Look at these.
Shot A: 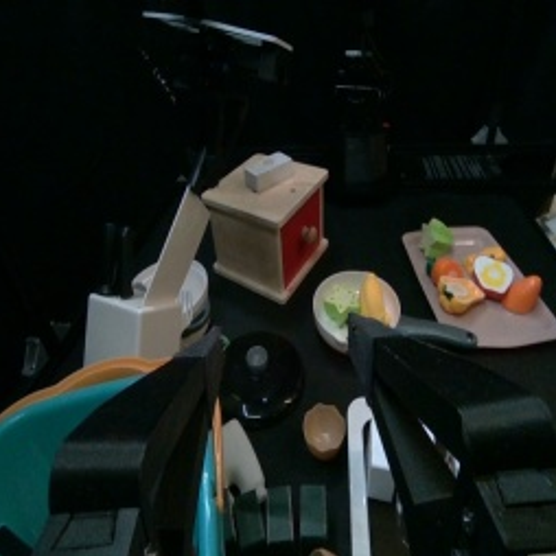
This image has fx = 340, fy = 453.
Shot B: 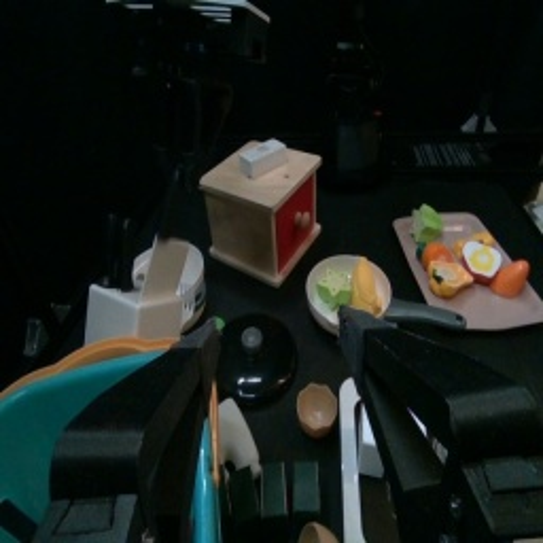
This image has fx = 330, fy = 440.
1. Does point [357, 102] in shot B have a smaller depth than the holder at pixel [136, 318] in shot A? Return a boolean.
False
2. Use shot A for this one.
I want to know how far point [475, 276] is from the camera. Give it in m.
~0.430m.
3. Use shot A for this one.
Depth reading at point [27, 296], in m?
~0.395m.
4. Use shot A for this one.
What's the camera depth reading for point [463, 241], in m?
~0.513m.
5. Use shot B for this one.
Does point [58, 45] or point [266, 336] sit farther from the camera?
Point [58, 45].
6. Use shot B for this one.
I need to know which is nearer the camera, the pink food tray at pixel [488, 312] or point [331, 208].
The pink food tray at pixel [488, 312].
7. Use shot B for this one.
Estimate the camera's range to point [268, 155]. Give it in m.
~0.474m.
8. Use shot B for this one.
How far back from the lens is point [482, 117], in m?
~0.655m.
